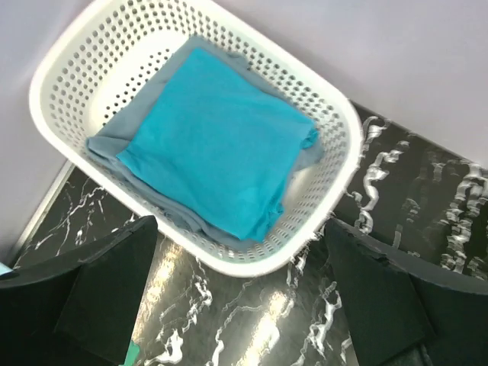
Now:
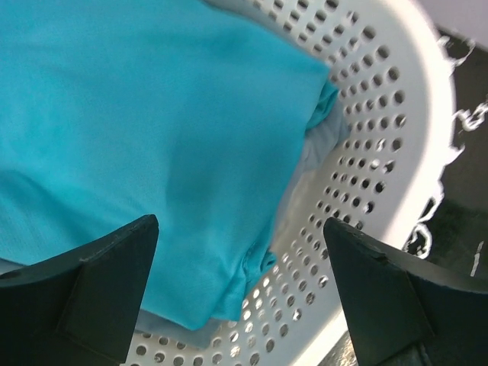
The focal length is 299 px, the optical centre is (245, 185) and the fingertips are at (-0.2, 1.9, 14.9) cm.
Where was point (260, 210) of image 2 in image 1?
[277, 180]
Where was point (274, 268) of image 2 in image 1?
[282, 222]
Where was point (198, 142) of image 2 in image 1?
[251, 148]
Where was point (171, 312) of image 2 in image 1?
[231, 228]
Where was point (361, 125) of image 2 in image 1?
[327, 150]
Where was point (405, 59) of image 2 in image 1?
[343, 119]
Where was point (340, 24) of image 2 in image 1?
[318, 103]
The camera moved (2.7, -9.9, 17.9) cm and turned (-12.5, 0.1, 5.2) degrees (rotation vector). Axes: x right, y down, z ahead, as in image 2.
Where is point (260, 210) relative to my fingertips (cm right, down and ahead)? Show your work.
In image 1: (277, 180)
Lens distortion: small
Without the rotation = (277, 180) rotated by (12.5, -0.1, -5.2) degrees = (274, 111)
Shift in y = 111 - 210 = -99 px
Pixels from centre = 111 - 185 = -74 px
Depth = (focal length * move down - pixels from centre * move ahead) / shift = (299 * (-9.9) - (-74) * 17.9) / (-99) = (-2960.1 - (-1324.6)) / (-99) = -1635.5 / (-99) = 16.5 cm
Right of the camera = (x - centre x) * depth / focal length = (260 - 245) * 16.5 / 299 = 0.8 cm
Down from the camera = (y - centre y) * depth / focal length = (210 - 185) * 16.5 / 299 = 1.4 cm
From the fingertips = (right, down, depth) - fingertips = (0.8, 1.4, 16.5) - (-0.2, 1.9, 14.9) = (1.0, -0.5, 1.6) cm
Would closing now pinch that exact spot? no
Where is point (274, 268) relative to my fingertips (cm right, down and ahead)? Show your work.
In image 1: (282, 222)
Lens distortion: small
Without the rotation = (282, 222) rotated by (12.5, -0.1, -5.2) degrees = (282, 153)
Shift in y = 153 - 268 = -115 px
Pixels from centre = 153 - 185 = -32 px
Depth = (focal length * move down - pixels from centre * move ahead) / shift = (299 * (-9.9) - (-32) * 17.9) / (-115) = (-2960.1 - (-572.8)) / (-115) = -2387.3 / (-115) = 20.8 cm
Right of the camera = (x - centre x) * depth / focal length = (274 - 245) * 20.8 / 299 = 2.0 cm
Down from the camera = (y - centre y) * depth / focal length = (268 - 185) * 20.8 / 299 = 5.8 cm
From the fingertips = (right, down, depth) - fingertips = (2.0, 5.8, 20.8) - (-0.2, 1.9, 14.9) = (2.2, 3.9, 5.9) cm
Would closing now pinch that exact spot? no
